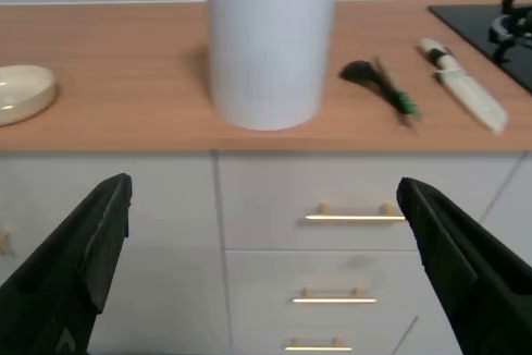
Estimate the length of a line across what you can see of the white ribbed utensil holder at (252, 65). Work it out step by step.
Real size: about 13.6 cm
Opposite edges: (210, 65), (325, 65)
Apparent size = 325 - 210 = 115 px
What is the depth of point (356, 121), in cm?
43.0
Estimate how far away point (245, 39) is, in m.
0.35
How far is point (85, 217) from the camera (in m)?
0.10
